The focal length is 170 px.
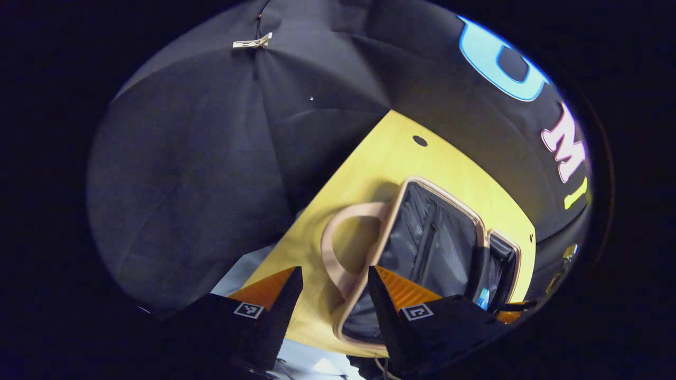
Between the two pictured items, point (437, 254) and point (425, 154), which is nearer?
point (437, 254)

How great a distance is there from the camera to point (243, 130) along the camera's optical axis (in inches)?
13.71

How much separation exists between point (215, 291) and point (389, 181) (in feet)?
3.574

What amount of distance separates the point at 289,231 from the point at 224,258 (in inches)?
26.02

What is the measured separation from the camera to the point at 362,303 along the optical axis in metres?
0.157

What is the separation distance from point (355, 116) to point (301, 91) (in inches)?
9.24

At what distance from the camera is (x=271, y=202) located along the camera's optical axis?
1.867 feet

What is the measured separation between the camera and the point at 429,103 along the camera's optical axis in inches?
17.15

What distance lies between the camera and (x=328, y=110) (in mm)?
489

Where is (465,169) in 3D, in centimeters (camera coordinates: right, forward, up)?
(43.7, 45.2, 9.0)

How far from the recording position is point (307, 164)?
1.900 feet

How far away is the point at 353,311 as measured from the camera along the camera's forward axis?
0.150 meters

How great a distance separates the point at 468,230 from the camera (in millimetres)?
258

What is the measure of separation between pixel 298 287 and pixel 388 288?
68 millimetres

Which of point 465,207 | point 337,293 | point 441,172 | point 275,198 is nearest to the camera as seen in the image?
point 337,293

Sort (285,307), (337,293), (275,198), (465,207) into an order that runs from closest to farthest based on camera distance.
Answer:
(285,307), (337,293), (465,207), (275,198)

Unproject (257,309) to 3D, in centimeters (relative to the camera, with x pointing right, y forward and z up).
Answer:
(-4.1, 5.9, -6.8)

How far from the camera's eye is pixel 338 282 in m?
0.182

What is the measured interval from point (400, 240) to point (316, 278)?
0.134 m

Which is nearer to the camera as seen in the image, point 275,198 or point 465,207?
point 465,207

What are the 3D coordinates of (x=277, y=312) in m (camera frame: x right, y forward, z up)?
(-0.033, 0.065, -0.074)

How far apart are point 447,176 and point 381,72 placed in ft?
1.431
